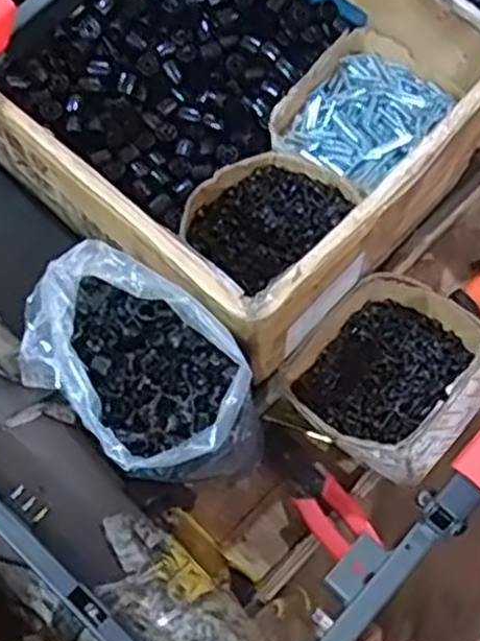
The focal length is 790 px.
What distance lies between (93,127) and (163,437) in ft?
1.16

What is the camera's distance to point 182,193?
2.510ft

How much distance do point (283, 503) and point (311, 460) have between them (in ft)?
0.16

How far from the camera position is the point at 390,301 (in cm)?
76.3

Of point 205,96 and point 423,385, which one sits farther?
point 205,96

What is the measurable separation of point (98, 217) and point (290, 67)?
282mm

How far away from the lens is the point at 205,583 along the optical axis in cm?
54.3

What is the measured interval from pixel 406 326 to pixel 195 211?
0.737 ft

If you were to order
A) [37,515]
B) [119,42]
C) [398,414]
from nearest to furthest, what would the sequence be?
[37,515]
[398,414]
[119,42]

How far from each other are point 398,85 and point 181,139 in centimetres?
22.0

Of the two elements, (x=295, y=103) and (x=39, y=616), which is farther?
(x=295, y=103)

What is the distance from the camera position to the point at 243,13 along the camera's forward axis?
0.81 metres

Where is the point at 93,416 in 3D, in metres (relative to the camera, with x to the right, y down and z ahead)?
(-0.104, 0.068, 0.560)

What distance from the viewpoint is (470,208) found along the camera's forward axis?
85.3 centimetres

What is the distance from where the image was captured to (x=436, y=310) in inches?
28.86

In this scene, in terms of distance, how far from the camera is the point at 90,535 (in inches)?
20.79

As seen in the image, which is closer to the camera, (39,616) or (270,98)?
(39,616)

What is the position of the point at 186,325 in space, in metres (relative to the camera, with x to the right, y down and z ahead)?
(-0.041, 0.004, 0.597)

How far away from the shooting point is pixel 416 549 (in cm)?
47.9

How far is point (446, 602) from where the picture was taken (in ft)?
4.38

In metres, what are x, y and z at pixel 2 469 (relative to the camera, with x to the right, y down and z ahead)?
(-0.162, 0.101, 0.537)

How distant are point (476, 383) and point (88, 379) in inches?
12.99

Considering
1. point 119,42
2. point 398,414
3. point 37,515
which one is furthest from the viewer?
point 119,42
